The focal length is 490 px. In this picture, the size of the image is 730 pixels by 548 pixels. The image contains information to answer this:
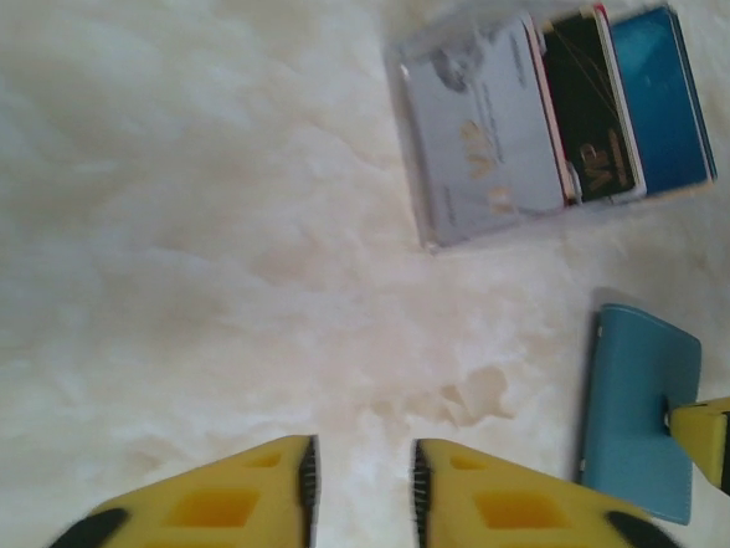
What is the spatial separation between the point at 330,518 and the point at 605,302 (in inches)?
7.88

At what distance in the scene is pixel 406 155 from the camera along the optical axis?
242 mm

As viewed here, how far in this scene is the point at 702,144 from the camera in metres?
0.22

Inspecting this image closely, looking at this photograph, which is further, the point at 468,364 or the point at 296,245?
the point at 468,364

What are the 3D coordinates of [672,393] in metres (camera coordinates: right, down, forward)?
(0.170, 0.066, 0.268)

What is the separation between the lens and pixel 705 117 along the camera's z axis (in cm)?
37.5

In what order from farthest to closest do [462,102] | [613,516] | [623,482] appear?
[623,482] → [462,102] → [613,516]

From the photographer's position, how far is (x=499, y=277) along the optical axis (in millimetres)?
255

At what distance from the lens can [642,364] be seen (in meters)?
0.26

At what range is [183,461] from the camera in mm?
174

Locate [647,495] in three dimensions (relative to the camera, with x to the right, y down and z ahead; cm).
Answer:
(14.9, 11.7, 25.4)

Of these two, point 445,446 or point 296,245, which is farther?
point 296,245

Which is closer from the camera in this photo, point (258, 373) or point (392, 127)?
point (258, 373)

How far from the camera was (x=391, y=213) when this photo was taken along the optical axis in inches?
9.14

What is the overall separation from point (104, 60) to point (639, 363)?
291 millimetres

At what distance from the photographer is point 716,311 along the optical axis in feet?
1.11

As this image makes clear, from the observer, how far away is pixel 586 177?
22.2cm

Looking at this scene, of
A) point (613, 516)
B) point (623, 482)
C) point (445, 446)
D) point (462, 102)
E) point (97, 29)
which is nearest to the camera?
point (613, 516)

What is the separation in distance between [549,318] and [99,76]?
0.24 meters

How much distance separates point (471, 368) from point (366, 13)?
0.18 meters

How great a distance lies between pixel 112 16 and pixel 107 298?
0.11 metres

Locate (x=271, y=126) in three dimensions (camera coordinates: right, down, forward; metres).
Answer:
(-0.041, -0.064, 0.212)

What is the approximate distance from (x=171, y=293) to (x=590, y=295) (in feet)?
0.75
